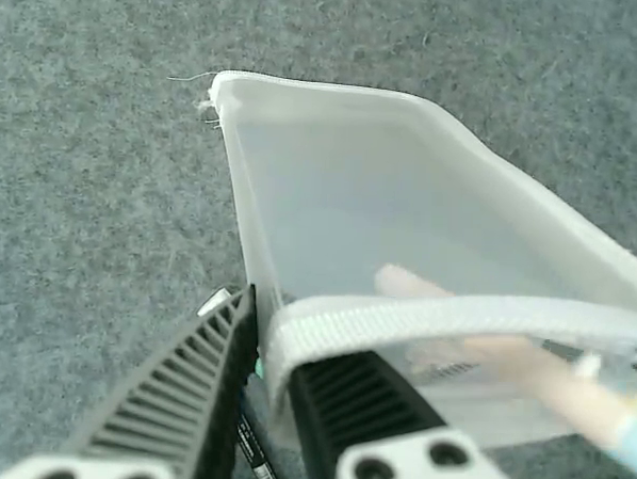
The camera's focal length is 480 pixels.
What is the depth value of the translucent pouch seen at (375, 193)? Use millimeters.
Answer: ~271 millimeters
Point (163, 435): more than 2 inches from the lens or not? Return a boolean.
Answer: True
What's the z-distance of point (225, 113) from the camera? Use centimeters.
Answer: ~26.2 centimeters
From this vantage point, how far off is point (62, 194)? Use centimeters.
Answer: ~24.9 centimeters
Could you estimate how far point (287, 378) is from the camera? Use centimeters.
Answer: ~10.5 centimeters
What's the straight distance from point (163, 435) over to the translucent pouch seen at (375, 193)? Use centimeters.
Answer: ~20.8 centimeters
